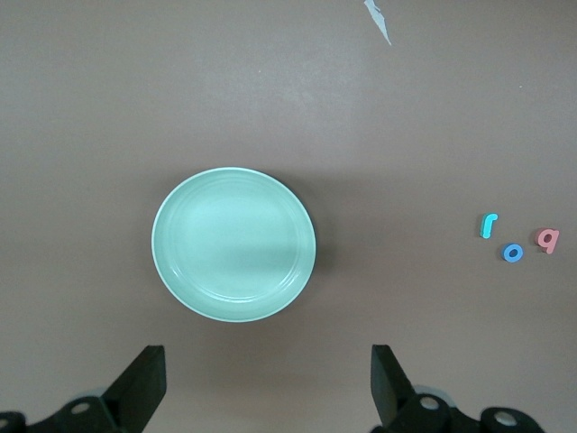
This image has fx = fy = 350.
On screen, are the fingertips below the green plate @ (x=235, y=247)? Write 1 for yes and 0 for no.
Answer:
1.
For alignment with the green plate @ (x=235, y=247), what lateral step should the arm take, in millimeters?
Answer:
I'd say 61 mm to the left.
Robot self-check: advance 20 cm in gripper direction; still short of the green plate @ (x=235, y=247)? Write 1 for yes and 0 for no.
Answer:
1
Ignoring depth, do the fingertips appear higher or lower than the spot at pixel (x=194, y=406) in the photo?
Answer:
In the photo, the fingertips appear higher than the spot at pixel (x=194, y=406).
